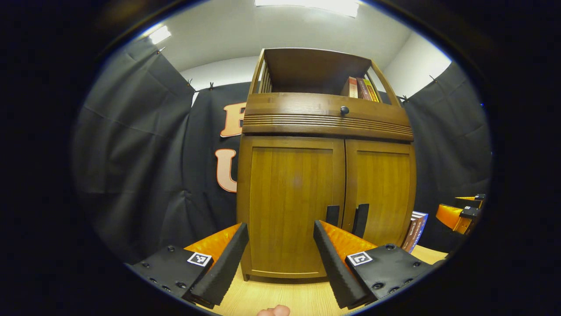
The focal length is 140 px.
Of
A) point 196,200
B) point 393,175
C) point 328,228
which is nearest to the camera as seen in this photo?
point 328,228

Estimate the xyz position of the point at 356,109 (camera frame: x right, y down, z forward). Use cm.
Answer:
(21.9, -16.4, 33.5)

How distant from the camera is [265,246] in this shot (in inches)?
12.53

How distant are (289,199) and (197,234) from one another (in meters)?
0.90

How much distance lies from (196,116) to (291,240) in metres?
1.06

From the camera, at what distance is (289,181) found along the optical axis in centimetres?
34.0

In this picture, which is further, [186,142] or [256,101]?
[186,142]

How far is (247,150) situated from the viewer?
0.34m

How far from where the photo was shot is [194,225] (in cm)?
75.6

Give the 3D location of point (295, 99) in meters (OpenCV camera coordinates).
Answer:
(0.042, -0.184, 0.340)

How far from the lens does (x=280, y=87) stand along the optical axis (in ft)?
2.35

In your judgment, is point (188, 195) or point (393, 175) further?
point (188, 195)

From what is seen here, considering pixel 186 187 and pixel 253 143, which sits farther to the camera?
pixel 186 187

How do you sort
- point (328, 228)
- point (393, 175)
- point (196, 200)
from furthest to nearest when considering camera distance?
1. point (196, 200)
2. point (393, 175)
3. point (328, 228)

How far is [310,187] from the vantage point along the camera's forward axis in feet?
1.11

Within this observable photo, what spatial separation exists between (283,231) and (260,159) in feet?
0.73

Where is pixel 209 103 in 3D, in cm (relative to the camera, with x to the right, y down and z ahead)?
(-53.4, -49.1, 88.6)

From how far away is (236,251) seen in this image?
8.3cm

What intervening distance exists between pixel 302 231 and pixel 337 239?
27.1cm

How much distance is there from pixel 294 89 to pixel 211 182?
2.724 ft

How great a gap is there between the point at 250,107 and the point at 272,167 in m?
0.19

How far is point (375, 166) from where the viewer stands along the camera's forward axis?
1.047ft

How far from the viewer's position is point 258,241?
32.0 centimetres
